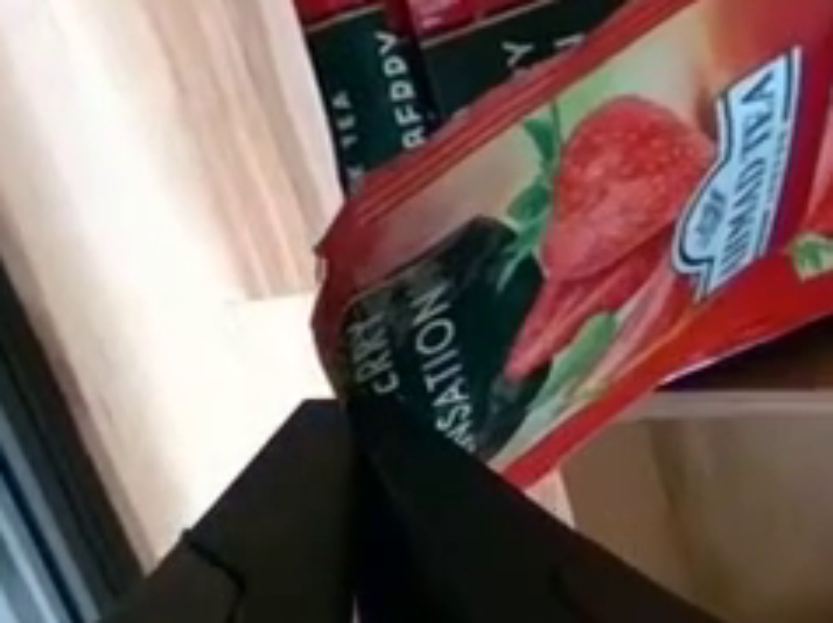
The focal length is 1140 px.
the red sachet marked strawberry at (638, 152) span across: 0.022 m.
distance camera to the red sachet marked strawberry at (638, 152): 0.118 m.
